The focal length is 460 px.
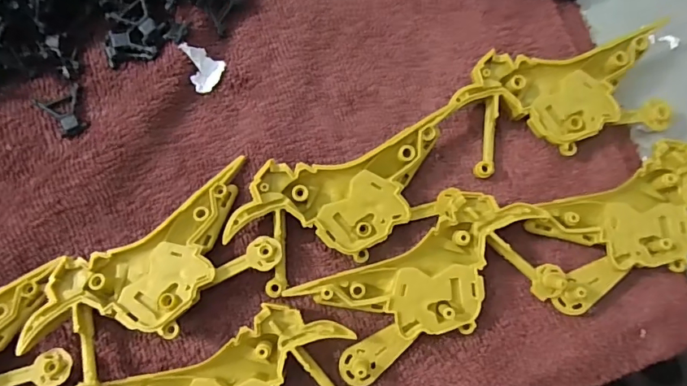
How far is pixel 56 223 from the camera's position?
18.9 centimetres

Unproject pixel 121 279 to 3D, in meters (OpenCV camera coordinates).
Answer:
(-0.090, 0.036, 0.188)

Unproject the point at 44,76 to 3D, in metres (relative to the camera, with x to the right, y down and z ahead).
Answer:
(-0.131, -0.051, 0.204)

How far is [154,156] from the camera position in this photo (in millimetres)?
199

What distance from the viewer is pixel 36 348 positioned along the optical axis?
180mm

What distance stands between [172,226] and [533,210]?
0.15m

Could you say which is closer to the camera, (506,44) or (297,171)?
(297,171)

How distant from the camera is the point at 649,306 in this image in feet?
0.66

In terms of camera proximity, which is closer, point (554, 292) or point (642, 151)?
point (554, 292)

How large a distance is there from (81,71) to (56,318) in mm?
105

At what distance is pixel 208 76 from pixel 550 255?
17.0 centimetres

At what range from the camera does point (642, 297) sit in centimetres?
20.0

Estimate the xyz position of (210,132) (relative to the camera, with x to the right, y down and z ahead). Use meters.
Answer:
(-0.058, -0.027, 0.203)

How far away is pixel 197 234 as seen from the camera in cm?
18.6

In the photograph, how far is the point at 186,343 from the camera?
0.621 ft

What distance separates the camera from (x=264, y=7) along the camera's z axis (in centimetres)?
21.7

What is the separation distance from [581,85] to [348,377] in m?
0.16

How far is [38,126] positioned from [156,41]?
0.06 m

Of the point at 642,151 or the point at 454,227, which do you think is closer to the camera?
the point at 454,227

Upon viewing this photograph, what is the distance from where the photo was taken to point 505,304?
19.7 centimetres

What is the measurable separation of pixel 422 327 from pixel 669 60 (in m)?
0.18
